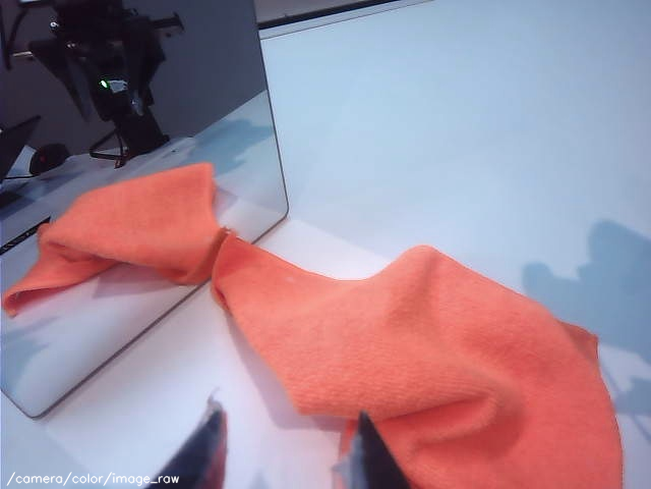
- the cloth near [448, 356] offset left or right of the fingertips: right: 2.7 inches
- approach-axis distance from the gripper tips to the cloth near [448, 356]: 4.7 inches
